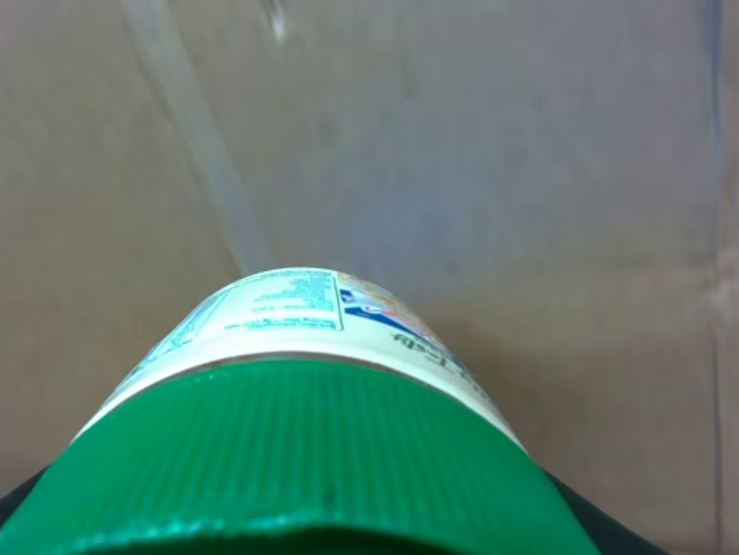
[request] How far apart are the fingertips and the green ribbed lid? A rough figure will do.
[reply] Approx. 4cm.
